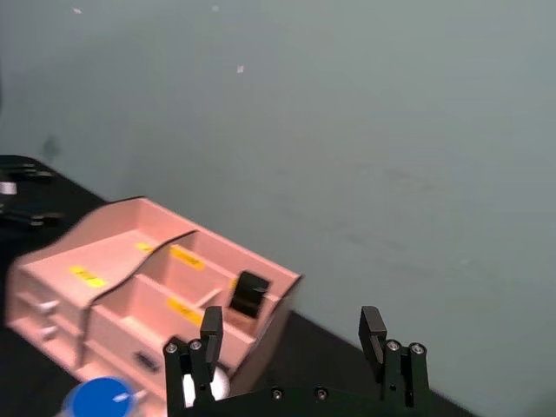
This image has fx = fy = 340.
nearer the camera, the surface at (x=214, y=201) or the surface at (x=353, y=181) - The surface at (x=353, y=181)
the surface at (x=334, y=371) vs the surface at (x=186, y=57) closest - The surface at (x=334, y=371)
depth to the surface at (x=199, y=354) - 133 mm
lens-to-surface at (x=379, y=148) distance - 514 mm
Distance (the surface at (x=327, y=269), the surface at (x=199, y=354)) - 472 mm
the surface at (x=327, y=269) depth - 587 mm
